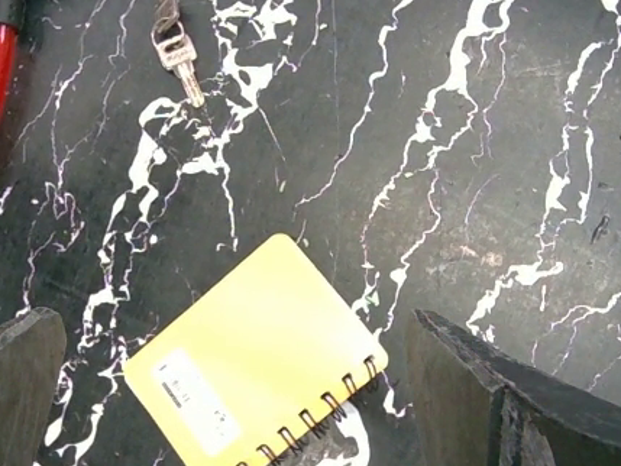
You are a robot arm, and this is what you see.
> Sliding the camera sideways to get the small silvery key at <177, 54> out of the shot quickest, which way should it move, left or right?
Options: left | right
right
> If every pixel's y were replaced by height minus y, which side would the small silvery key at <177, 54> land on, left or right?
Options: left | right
left
